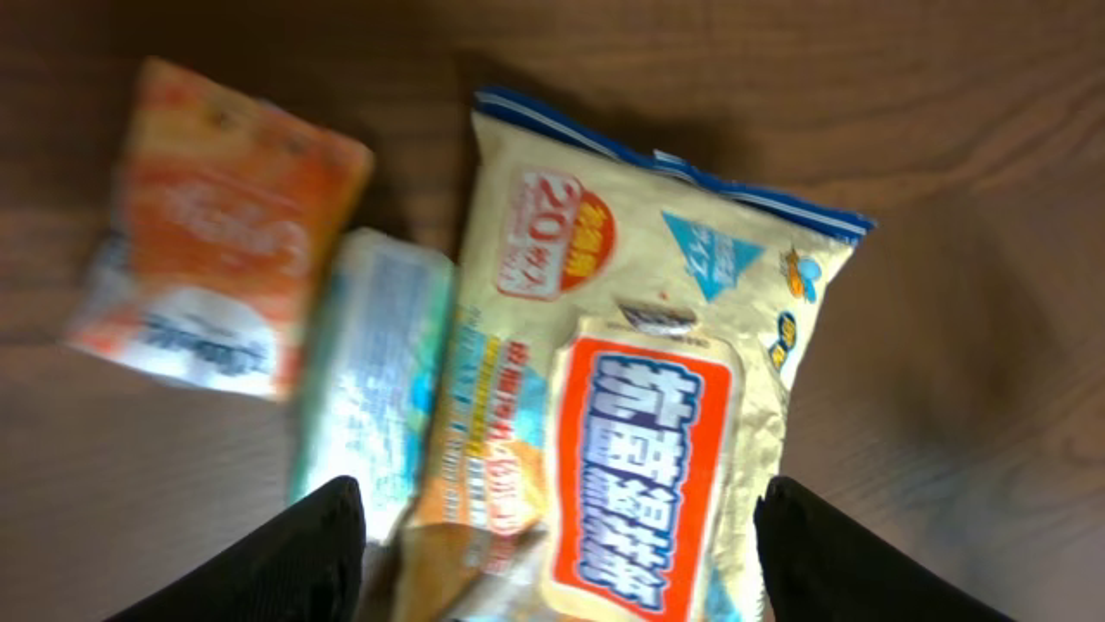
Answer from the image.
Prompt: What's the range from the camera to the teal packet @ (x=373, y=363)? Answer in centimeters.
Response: 15.2 centimeters

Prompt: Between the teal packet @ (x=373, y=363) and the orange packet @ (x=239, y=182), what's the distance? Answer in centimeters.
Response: 5.6 centimeters

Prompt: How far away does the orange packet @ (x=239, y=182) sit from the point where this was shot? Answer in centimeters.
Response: 13.6 centimeters

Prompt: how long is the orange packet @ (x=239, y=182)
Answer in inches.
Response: 2.8 inches

